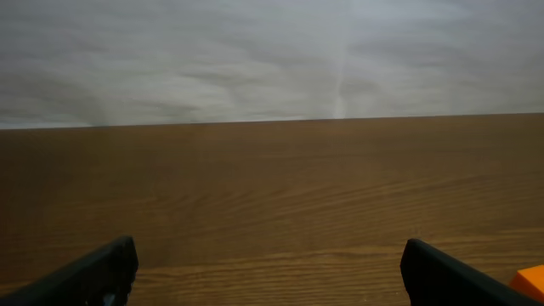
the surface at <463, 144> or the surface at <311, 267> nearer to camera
The surface at <311, 267>, it seems.
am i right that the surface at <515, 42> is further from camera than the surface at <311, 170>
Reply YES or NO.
YES
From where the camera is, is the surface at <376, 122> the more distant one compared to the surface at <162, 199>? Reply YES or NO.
YES
